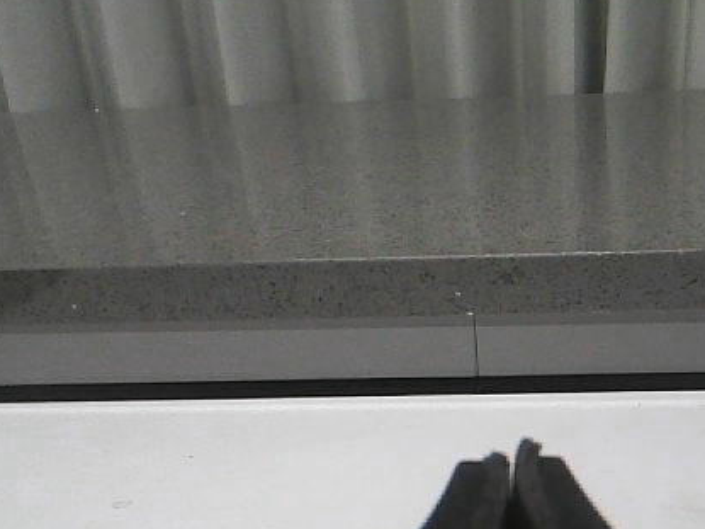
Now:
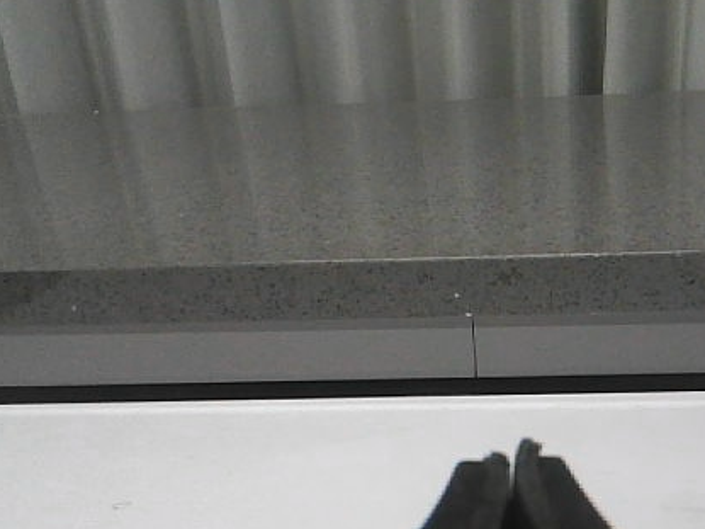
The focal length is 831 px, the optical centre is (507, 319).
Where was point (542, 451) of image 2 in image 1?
[543, 451]
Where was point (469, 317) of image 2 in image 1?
[471, 315]
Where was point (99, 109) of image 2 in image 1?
[100, 108]
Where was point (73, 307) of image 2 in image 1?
[74, 305]
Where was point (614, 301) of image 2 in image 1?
[615, 300]
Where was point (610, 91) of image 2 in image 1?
[612, 89]
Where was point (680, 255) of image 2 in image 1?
[682, 254]
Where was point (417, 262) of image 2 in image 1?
[418, 261]
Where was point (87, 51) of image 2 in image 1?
[88, 50]
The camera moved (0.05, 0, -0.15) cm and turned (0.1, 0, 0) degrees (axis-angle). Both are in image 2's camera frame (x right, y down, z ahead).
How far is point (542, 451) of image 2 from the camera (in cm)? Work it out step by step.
Match in image 1: (543, 451)
Lens distortion: small
Corrected for the turn = (543, 451) rotated by (-0.1, 0, 0) degrees = (543, 452)
Parallax in x = 543 − 542 = 1 px, too small to triangulate
Depth ≈ 47.9 cm
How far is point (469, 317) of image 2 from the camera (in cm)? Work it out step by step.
Match in image 1: (471, 315)
Lens distortion: small
Corrected for the turn = (471, 315) rotated by (-0.1, 0, 0) degrees = (471, 316)
Parallax in x = 471 − 469 = 2 px, too small to triangulate
Depth ≈ 52.4 cm
